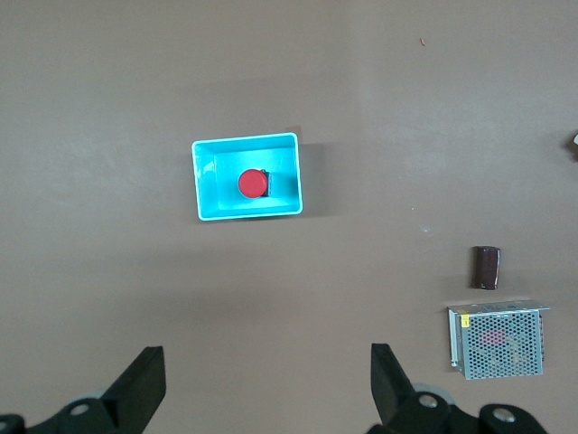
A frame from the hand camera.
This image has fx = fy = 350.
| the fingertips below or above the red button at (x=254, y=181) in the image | below |
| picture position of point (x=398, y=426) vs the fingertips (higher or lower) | lower |
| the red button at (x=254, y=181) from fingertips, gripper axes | 40mm left; 88mm up; 308mm forward |
